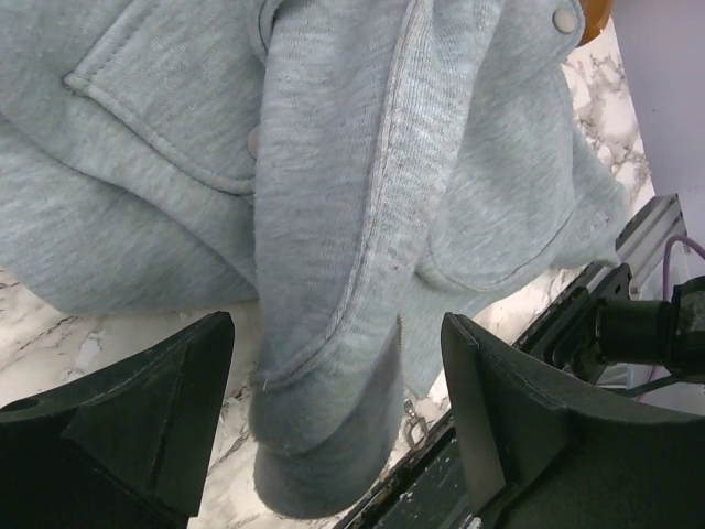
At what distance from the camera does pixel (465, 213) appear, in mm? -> 273 mm
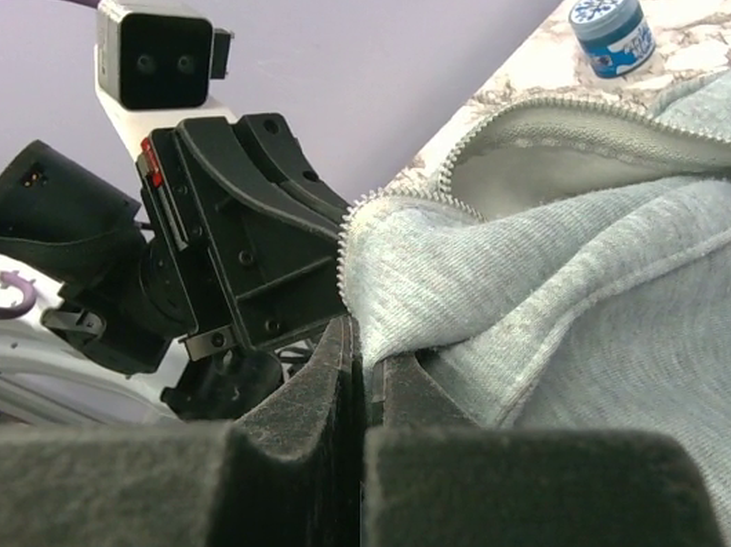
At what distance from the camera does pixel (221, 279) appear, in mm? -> 221 mm
